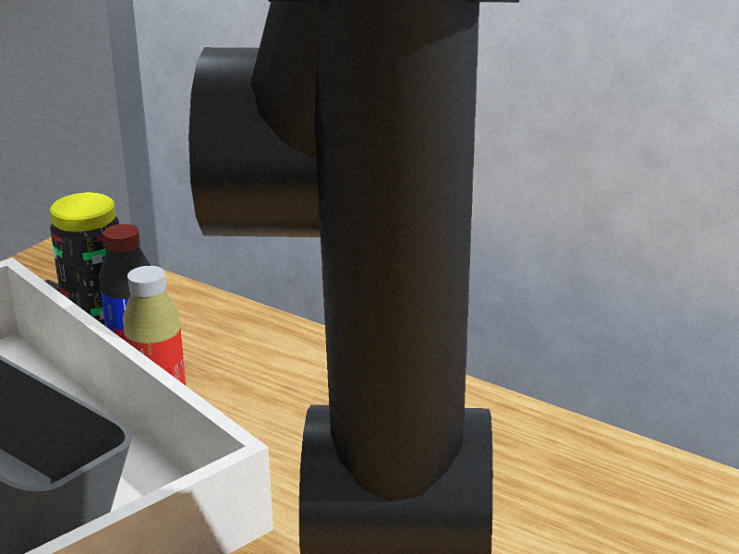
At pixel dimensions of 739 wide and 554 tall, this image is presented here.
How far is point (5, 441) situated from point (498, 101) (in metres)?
0.54

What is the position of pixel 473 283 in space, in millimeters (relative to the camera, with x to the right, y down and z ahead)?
(107, 6, 1241)

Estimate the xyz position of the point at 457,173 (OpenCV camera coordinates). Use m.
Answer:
(0.042, -0.049, 0.573)

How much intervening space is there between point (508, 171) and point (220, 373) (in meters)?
0.34

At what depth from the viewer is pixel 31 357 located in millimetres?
1108

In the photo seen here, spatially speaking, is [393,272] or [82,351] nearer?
[393,272]

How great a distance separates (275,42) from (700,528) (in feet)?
1.73

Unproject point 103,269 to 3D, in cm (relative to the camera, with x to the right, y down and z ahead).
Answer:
(-23.0, -0.7, 104.7)

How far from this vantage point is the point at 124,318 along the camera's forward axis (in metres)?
0.99

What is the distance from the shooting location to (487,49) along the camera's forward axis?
44.12 inches

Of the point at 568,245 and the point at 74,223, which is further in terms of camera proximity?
the point at 568,245

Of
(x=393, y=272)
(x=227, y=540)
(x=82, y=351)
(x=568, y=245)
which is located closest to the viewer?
(x=393, y=272)

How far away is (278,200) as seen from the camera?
0.61 m

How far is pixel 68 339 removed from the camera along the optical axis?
1055 millimetres

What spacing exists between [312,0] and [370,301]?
156 millimetres

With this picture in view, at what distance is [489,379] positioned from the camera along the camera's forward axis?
4.200ft

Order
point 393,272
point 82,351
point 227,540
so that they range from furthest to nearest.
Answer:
1. point 82,351
2. point 227,540
3. point 393,272

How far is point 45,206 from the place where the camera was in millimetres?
3404

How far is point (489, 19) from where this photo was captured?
3.632 ft

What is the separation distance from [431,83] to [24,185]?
318.3cm

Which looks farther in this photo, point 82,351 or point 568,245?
point 568,245

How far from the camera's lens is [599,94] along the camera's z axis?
107.2 centimetres

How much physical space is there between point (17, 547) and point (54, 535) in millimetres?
29
